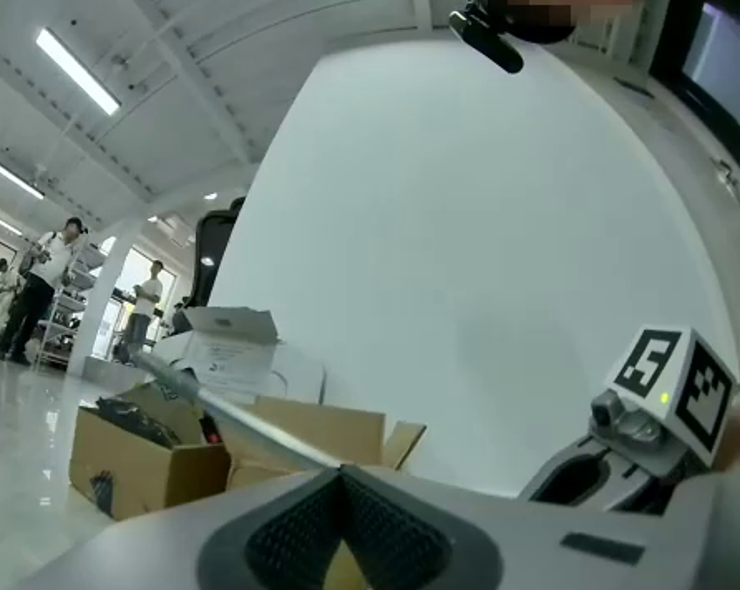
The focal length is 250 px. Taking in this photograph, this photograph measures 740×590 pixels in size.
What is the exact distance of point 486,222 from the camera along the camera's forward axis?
581 mm

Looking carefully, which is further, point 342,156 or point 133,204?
point 133,204

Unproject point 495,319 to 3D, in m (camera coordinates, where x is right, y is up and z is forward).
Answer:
(0.244, -0.040, 0.467)

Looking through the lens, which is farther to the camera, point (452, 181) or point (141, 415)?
point (452, 181)

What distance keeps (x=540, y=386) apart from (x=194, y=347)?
743mm

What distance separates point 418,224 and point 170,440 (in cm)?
64.9

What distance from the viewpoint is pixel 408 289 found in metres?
0.524

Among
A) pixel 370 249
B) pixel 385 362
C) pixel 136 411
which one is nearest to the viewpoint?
pixel 136 411

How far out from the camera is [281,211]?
0.705 metres

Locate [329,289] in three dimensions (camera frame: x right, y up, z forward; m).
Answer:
(-0.089, 0.014, 0.553)

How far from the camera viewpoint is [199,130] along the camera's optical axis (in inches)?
95.75

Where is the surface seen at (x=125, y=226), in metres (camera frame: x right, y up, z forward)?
(-3.946, 1.356, 3.058)

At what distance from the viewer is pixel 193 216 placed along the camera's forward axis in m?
3.538

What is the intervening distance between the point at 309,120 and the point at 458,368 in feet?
3.657

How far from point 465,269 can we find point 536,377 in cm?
25.5

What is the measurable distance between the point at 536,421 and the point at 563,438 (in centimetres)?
6.3

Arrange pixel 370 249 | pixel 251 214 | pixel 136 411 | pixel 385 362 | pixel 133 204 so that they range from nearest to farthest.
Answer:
pixel 136 411
pixel 385 362
pixel 370 249
pixel 251 214
pixel 133 204

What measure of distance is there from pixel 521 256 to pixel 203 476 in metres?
0.738

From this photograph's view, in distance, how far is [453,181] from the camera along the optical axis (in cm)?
66.3

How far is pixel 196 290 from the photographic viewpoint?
1.133 meters

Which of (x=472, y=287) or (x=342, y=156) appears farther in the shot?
(x=342, y=156)

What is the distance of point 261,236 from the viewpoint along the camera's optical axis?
0.672 meters

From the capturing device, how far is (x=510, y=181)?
64.5 centimetres
